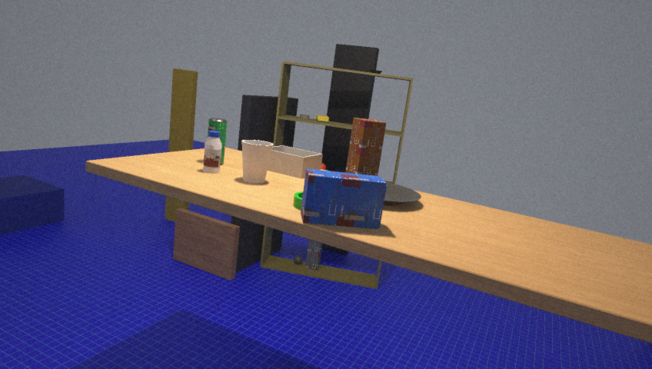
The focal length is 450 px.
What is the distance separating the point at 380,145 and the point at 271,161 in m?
0.326

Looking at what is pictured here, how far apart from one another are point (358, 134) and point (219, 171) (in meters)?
0.406

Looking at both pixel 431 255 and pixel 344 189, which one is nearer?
pixel 431 255

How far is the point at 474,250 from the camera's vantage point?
2.881 ft

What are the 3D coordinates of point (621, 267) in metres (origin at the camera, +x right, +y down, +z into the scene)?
(0.593, 0.166, 0.901)

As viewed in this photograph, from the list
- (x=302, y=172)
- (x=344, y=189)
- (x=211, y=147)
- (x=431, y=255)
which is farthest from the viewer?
(x=302, y=172)

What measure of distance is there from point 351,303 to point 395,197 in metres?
1.441

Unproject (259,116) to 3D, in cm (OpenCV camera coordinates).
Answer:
(-37.7, -38.6, 255.0)

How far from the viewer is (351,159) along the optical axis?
1321 mm

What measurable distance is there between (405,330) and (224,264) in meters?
1.068

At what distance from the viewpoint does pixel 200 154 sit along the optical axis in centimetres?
144.9

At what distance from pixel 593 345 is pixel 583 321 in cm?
208.8

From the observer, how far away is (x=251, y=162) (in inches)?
45.51

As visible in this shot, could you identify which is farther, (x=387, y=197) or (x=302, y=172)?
(x=302, y=172)

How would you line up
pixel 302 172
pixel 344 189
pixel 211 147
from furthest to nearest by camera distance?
pixel 302 172 > pixel 211 147 > pixel 344 189

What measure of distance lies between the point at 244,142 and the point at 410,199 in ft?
1.490

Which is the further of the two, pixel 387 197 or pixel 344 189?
pixel 387 197

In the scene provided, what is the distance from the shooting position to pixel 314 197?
897mm

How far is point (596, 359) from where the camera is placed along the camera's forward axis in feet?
7.438

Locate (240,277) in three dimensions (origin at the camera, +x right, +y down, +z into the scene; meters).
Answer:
(-0.503, 0.544, 2.637)

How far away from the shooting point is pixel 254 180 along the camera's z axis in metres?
1.172

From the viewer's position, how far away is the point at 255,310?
2.294m

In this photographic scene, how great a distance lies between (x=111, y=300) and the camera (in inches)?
86.80
